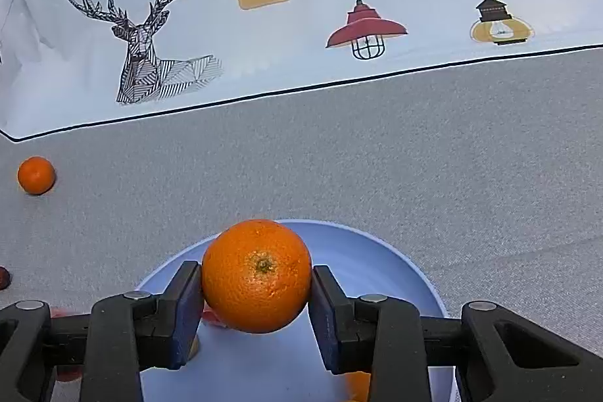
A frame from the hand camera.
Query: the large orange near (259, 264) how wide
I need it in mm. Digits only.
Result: 30
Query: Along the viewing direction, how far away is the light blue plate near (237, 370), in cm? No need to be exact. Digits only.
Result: 26
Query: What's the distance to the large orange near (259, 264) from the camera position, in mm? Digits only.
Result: 129
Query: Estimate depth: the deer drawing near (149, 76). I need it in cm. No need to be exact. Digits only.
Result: 53
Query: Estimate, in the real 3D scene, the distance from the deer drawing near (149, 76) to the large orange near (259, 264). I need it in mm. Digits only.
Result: 437
